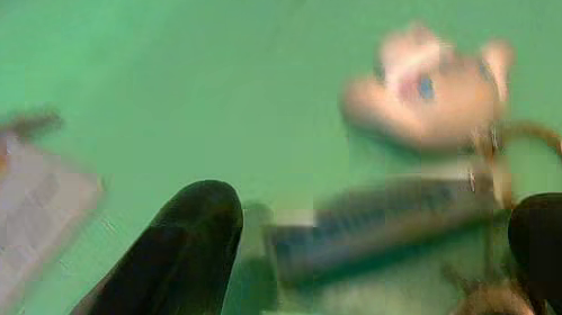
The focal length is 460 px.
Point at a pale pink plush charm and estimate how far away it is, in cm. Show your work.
Location: (437, 98)
Opposite edges: (415, 148), (438, 37)
Apparent size = √((438 − 415)² + (148 − 37)²) = 113 px
Real size ≈ 2.7 cm
Depth = focal length × real size / apparent size = 460 × 2.7 / 113 = 11.0 cm
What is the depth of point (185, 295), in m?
0.071
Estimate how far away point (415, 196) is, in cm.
10.6
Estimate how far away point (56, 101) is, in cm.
15.6
